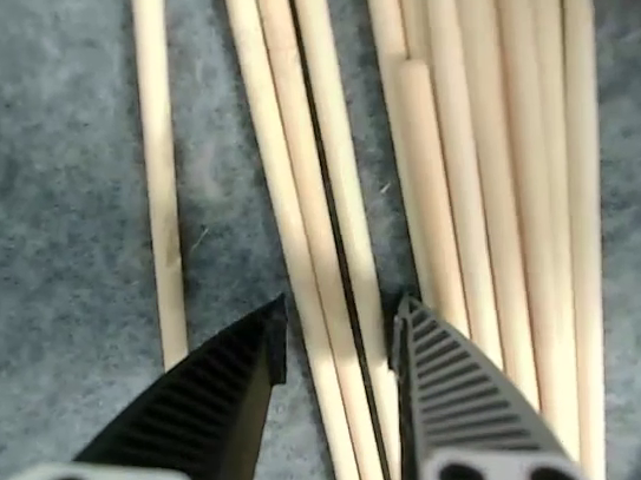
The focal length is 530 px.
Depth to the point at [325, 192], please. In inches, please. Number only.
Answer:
4.4
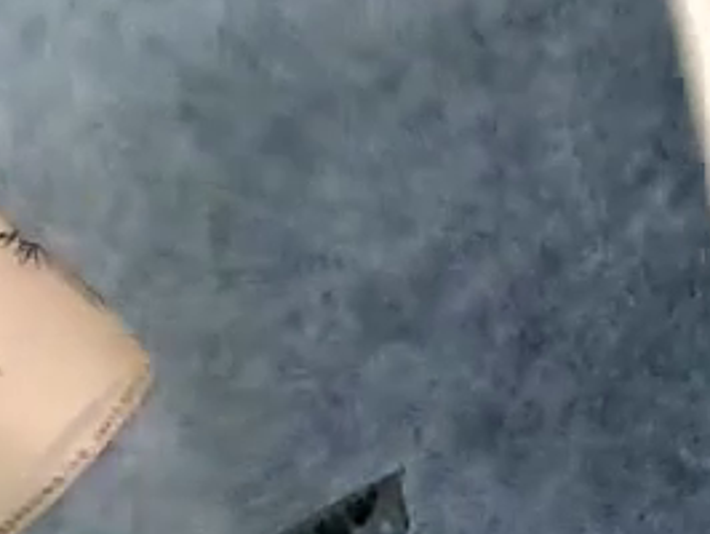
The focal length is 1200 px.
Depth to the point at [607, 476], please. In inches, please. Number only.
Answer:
10.0
